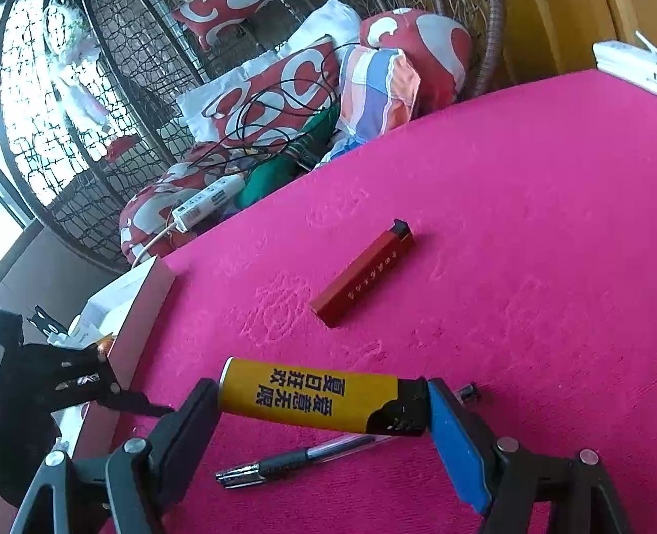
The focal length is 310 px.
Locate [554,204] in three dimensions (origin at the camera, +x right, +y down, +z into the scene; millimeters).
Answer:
(143, -44, 158)

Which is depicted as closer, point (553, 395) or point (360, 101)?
point (553, 395)

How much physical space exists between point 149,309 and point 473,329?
335 millimetres

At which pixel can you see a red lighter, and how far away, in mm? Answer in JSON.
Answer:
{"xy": [365, 274], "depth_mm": 186}

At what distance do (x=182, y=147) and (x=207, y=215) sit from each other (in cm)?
48.1

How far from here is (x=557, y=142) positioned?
18.9cm

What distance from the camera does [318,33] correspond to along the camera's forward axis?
645mm

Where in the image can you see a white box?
(132, 299)

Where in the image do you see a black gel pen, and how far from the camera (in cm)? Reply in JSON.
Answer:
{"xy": [304, 461], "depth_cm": 12.6}

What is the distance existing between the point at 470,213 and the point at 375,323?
98mm

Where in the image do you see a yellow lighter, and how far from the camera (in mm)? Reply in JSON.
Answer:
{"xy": [314, 398], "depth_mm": 102}

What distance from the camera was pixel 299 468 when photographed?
5.12 inches

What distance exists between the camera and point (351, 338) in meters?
0.174

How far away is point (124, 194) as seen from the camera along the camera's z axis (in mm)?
643

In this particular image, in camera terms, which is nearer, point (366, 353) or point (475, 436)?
point (475, 436)

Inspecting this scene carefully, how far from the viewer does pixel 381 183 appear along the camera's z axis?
0.879ft

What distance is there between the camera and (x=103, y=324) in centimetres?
43.1

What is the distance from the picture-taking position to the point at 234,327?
0.239m

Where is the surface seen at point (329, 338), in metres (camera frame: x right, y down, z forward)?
(0.001, 0.042, 0.182)

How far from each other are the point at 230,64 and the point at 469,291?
3.262 feet

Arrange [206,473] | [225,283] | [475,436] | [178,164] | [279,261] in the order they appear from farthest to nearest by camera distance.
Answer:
1. [178,164]
2. [225,283]
3. [279,261]
4. [206,473]
5. [475,436]
